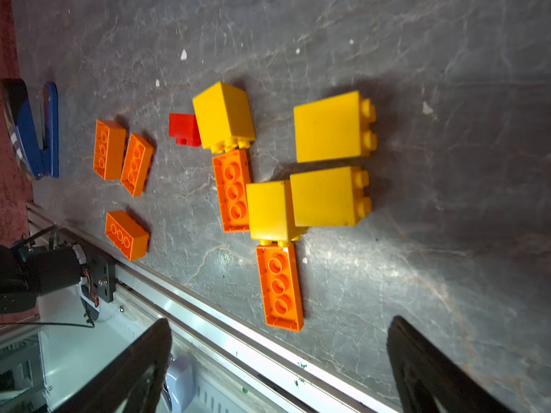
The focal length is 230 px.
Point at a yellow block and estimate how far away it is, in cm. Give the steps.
Pixel: (332, 122)
Opposite edges: (295, 129), (369, 123)
Span in pixels = sqrt((369 - 295)^2 + (129 - 123)^2) = 74 px
Actual span: about 4.2 cm
Distance = focal length * actual span / span in pixels = 230 * 4.2 / 74 = 13.1 cm
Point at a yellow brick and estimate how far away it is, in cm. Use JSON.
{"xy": [330, 202], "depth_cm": 13.7}
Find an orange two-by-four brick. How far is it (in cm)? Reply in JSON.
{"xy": [277, 264], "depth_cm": 19.1}
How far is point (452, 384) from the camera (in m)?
0.062
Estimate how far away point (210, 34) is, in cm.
21.0
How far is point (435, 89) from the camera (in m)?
0.131
